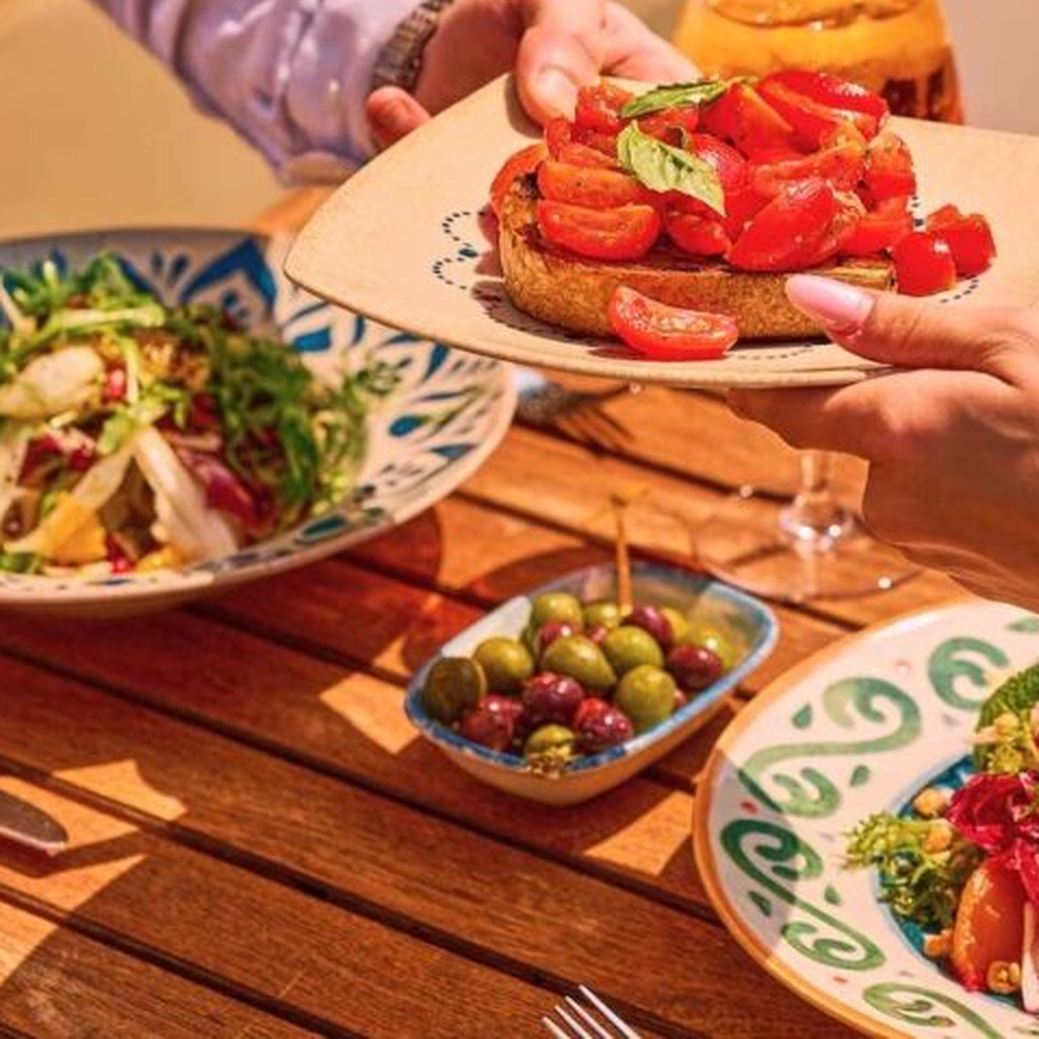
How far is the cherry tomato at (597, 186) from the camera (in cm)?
135.7
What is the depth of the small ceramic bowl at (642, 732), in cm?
149.8
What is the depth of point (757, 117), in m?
1.442
